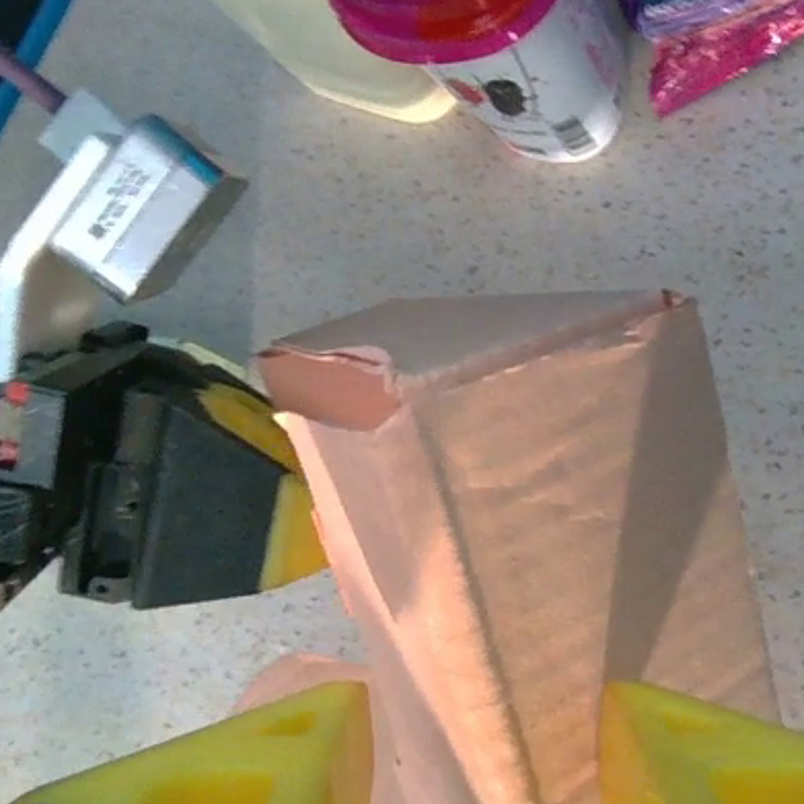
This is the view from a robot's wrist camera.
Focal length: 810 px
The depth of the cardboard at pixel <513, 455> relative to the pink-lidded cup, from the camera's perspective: closer.
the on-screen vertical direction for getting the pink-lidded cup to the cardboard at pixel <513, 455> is down
